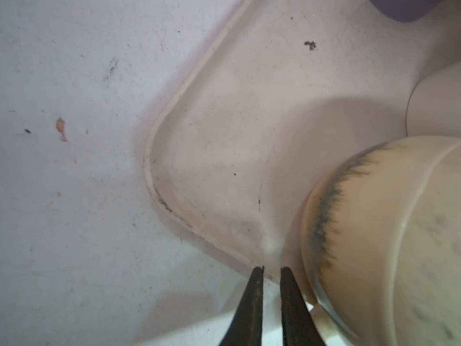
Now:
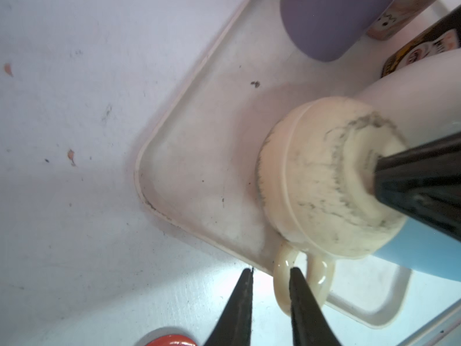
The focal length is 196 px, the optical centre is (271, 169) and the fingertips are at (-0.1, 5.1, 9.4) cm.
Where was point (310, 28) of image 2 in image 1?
out of view
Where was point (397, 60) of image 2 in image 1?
out of view
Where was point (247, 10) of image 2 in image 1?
out of view
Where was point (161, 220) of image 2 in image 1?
[179, 225]
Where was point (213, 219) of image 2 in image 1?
[246, 226]
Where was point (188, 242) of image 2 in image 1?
[211, 254]
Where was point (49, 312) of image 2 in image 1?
[29, 335]
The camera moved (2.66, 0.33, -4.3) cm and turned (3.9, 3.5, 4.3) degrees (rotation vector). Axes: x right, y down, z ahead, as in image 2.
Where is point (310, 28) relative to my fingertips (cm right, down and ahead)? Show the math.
Same point in image 1: out of view, so can't triangulate
Depth by eye ≈ 17.4 cm
Right of the camera ≈ 3.5 cm
Down from the camera ≈ -11.6 cm
Offset = (right, down, depth) - fingertips = (3.5, -11.6, 17.4) - (-0.1, 5.1, 9.4) = (3.6, -16.7, 8.0) cm
Would closing now pinch that exact spot? no
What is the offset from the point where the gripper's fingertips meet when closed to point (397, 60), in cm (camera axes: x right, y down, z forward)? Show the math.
Same point in image 1: out of view, so can't triangulate
Depth by eye ≈ 21.3 cm
Right of the camera ≈ 13.7 cm
Down from the camera ≈ -11.0 cm
Offset = (right, down, depth) - fingertips = (13.7, -11.0, 21.3) - (-0.1, 5.1, 9.4) = (13.8, -16.1, 11.9) cm
Would closing now pinch that exact spot? no
